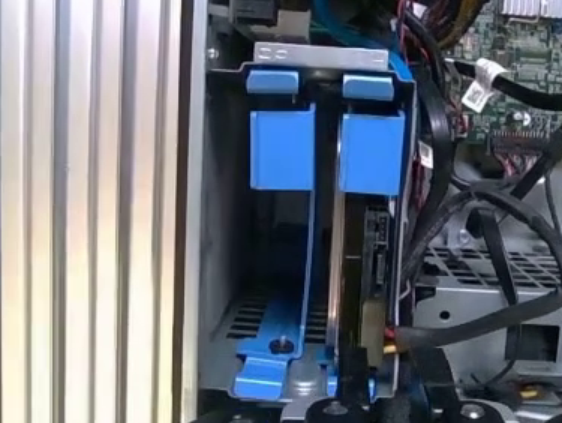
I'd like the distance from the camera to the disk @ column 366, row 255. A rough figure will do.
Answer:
Approximately 20 cm
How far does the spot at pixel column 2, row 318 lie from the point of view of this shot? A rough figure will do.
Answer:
Approximately 38 cm
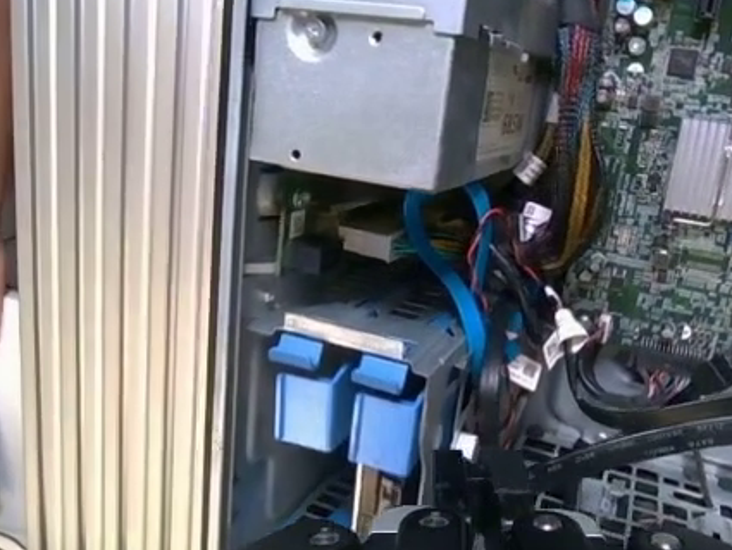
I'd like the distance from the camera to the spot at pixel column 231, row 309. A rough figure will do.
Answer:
Approximately 23 cm
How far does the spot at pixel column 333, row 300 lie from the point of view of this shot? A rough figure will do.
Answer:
Approximately 25 cm
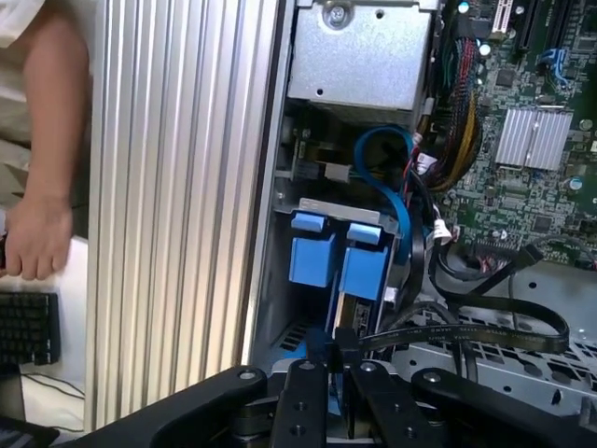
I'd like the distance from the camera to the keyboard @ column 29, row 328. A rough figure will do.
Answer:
Approximately 62 cm
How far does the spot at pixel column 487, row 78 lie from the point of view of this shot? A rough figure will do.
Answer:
Approximately 28 cm
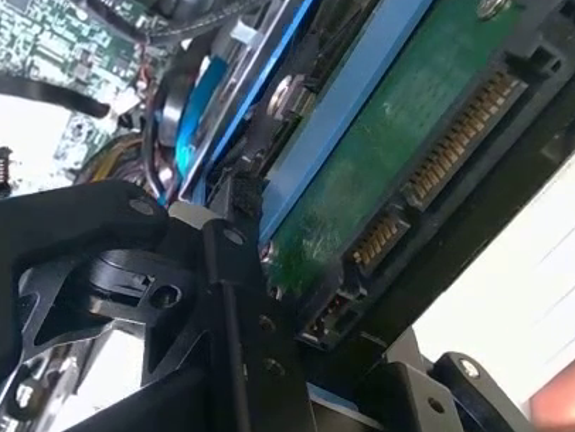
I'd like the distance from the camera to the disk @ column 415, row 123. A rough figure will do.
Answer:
Approximately 10 cm
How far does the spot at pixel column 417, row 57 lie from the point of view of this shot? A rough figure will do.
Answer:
Approximately 11 cm
